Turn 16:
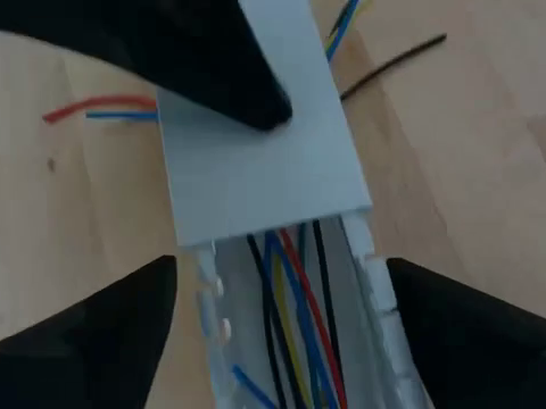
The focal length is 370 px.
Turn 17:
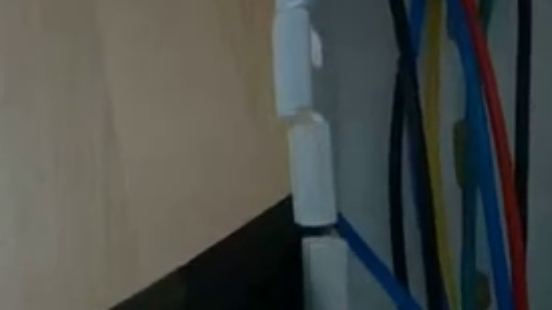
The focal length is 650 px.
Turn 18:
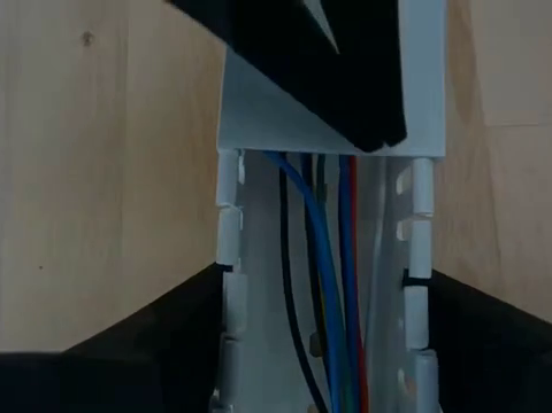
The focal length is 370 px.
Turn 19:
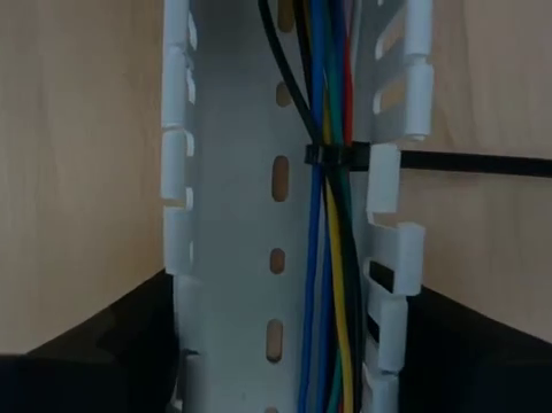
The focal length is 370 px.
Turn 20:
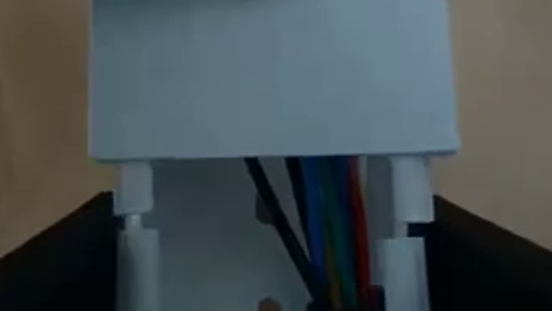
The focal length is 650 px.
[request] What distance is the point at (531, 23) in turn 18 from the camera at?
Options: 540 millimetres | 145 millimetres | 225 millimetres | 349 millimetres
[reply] 145 millimetres
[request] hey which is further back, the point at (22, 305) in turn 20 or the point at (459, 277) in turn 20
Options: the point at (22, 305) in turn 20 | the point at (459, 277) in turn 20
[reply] the point at (459, 277) in turn 20
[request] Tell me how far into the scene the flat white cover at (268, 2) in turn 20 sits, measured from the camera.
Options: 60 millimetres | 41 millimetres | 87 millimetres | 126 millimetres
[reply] 87 millimetres
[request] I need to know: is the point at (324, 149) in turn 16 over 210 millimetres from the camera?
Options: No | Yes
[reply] No
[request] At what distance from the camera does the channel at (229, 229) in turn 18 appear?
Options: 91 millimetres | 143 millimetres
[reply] 91 millimetres
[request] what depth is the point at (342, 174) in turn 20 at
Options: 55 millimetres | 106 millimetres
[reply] 106 millimetres
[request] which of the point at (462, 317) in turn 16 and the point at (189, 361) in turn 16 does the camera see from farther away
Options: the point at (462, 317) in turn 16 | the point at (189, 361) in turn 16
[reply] the point at (189, 361) in turn 16
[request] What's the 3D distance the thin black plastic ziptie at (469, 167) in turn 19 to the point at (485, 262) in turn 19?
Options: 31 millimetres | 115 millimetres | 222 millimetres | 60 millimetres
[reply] 31 millimetres
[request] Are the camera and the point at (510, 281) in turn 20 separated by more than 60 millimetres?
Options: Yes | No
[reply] Yes
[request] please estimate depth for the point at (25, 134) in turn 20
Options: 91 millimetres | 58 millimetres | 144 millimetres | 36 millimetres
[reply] 144 millimetres
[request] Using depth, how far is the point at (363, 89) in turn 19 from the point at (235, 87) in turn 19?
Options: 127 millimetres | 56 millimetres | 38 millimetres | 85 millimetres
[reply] 38 millimetres
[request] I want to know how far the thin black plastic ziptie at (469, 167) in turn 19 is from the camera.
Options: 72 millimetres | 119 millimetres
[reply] 119 millimetres
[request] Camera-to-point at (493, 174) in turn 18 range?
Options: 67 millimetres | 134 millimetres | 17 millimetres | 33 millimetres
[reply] 134 millimetres
